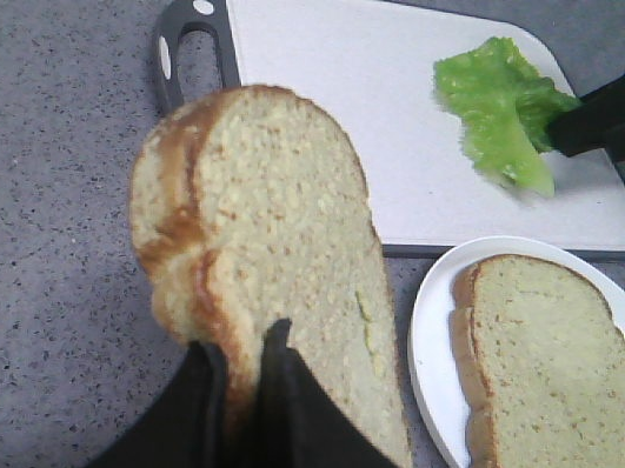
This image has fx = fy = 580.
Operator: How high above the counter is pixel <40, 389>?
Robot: 0.0 centimeters
